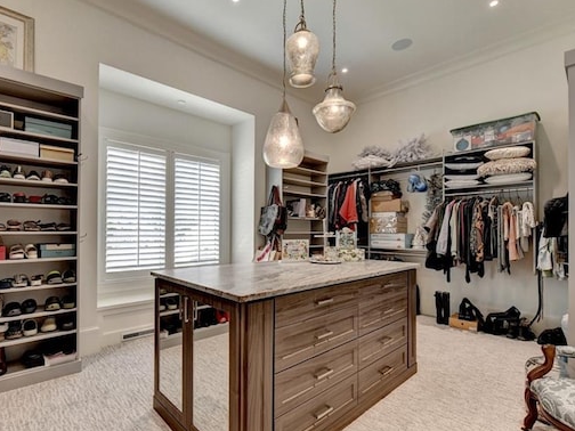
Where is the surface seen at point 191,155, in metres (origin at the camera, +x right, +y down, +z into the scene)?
(-1.39, -0.85, 4.38)

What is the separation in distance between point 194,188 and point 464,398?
3.74 meters

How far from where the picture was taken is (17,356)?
249cm

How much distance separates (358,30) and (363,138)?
2.04 metres

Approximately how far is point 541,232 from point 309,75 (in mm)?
3237

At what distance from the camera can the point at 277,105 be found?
16.3 feet

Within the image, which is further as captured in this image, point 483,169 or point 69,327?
point 483,169

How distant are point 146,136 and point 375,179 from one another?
3.49 m

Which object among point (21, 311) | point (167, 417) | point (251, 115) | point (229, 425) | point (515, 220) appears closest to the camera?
point (229, 425)

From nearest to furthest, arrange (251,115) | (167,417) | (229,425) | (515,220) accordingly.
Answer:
1. (229,425)
2. (167,417)
3. (515,220)
4. (251,115)

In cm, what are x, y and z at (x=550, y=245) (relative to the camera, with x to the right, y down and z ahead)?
(275, 33, 360)

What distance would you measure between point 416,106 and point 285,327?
4.51 meters

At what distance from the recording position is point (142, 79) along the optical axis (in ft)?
11.2

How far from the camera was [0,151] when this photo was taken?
2.27m

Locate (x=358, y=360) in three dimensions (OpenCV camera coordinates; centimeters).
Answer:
(46, 98, 214)

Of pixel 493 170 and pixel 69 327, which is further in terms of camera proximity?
pixel 493 170

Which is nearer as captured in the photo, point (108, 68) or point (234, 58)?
point (108, 68)

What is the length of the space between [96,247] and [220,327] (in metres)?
2.17

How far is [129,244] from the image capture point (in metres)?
3.73

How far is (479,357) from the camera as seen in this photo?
3230 millimetres

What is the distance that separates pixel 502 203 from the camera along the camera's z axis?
4.11 metres

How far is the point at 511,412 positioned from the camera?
2.24 metres

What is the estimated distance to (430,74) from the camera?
485 centimetres
